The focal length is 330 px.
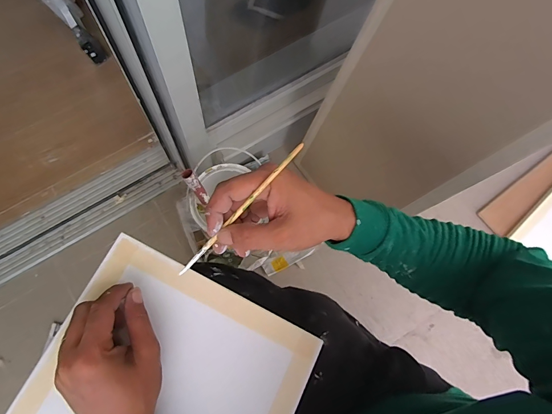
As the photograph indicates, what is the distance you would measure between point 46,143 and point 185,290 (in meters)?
0.77

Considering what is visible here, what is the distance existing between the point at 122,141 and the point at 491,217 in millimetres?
1044

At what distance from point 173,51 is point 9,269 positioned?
75.0cm

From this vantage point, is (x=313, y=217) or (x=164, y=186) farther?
(x=164, y=186)

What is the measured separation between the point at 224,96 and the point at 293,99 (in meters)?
0.24

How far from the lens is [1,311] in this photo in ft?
2.55

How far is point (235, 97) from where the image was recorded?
3.173ft

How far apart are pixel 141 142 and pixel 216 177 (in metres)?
0.32

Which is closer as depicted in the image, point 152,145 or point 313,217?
point 313,217

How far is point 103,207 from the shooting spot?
0.87 meters

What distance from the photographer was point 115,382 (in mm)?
267

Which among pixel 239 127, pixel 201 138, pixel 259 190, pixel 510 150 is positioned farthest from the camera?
pixel 239 127

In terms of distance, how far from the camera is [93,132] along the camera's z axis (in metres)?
0.87

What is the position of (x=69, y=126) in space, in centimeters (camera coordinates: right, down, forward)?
(-57.8, -22.6, 85.9)

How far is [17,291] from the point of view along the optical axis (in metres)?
0.79

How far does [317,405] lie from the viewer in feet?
1.28

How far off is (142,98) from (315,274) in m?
0.60

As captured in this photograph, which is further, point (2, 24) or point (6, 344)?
point (2, 24)

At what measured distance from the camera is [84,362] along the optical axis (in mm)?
263

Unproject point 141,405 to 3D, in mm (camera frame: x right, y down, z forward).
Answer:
(-120, 175, 278)

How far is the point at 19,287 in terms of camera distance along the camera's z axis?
79.1 cm

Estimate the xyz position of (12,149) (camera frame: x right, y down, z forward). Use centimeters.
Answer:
(-73.2, -16.1, 83.7)

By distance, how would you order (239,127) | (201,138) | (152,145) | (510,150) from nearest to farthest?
(510,150)
(201,138)
(239,127)
(152,145)
